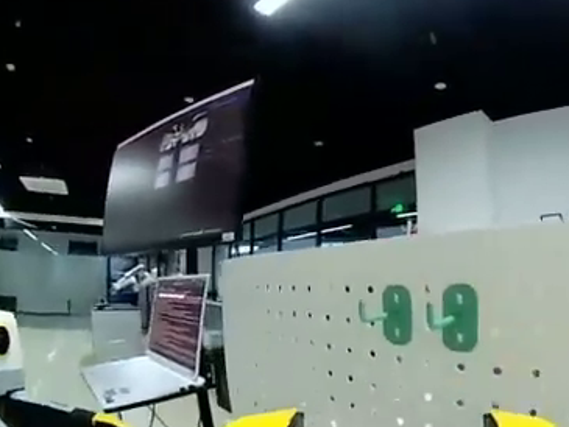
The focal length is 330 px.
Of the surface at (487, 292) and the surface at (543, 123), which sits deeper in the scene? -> The surface at (543, 123)
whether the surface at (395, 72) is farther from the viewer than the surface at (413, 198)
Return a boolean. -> False
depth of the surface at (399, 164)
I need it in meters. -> 3.64 metres
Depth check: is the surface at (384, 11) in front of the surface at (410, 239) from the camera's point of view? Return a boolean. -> False
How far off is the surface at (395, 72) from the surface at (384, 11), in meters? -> 0.65 metres
